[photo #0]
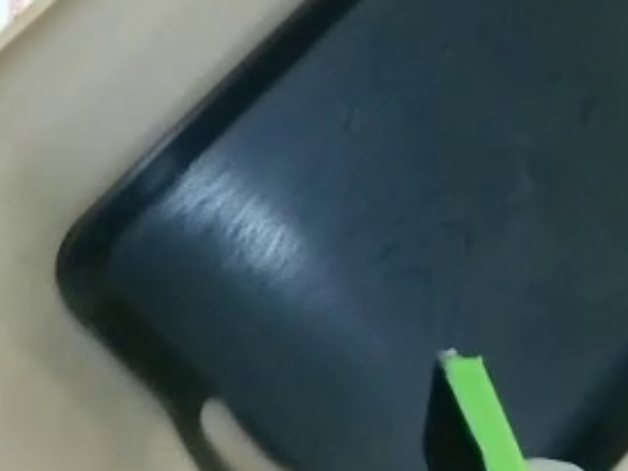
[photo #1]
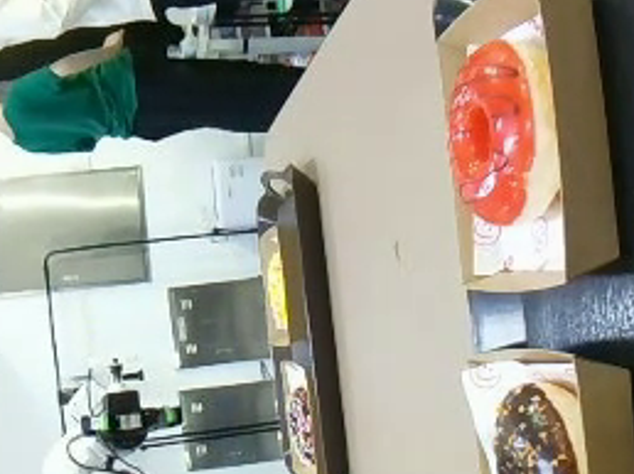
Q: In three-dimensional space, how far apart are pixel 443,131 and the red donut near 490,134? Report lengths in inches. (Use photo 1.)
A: 7.0 inches
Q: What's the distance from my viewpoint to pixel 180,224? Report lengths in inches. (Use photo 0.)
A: 14.5 inches
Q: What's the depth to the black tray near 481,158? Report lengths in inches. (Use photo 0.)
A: 15.8 inches
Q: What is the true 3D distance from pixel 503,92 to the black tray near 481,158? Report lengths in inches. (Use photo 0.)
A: 1.4 inches
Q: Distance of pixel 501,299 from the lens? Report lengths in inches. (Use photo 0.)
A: 16.2 inches
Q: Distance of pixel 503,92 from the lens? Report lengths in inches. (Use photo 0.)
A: 15.8 inches
